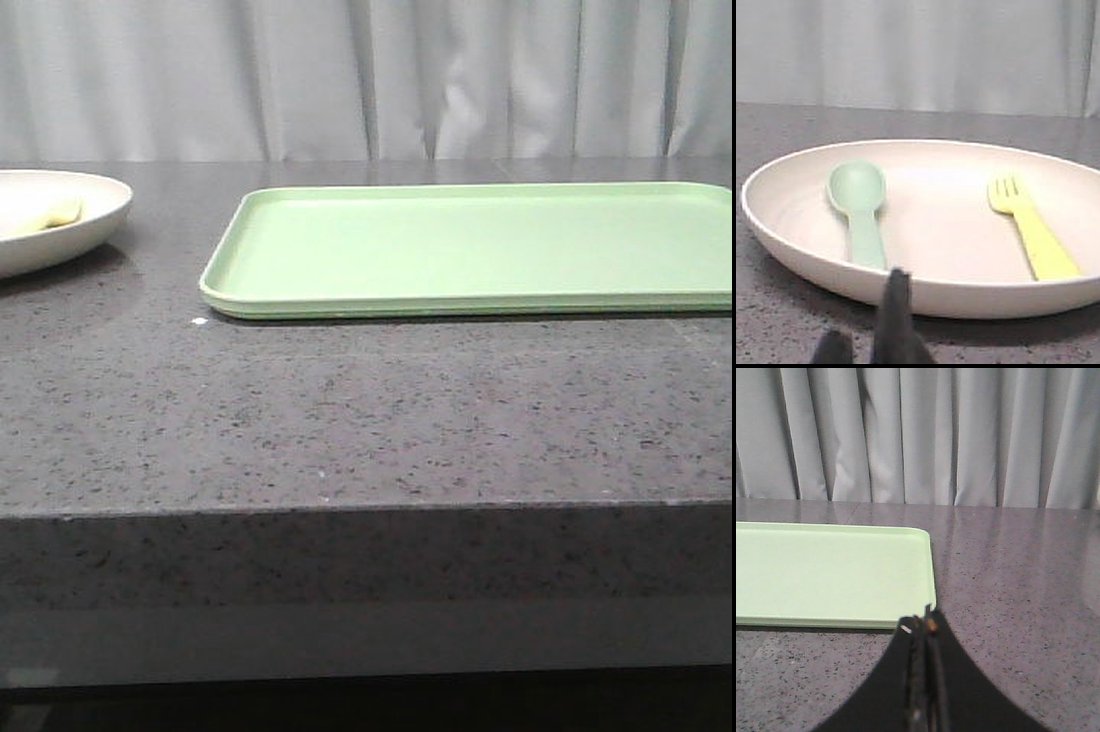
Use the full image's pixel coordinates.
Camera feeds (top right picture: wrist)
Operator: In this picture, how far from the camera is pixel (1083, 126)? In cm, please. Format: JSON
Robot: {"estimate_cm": 73.2}
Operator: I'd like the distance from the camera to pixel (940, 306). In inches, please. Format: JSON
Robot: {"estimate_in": 12.8}
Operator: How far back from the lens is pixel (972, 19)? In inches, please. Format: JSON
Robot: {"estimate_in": 28.9}
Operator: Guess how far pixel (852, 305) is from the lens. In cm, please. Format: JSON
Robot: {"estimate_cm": 35.9}
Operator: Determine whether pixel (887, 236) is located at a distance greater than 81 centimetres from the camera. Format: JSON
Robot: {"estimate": false}
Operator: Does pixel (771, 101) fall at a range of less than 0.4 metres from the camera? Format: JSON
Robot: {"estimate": false}
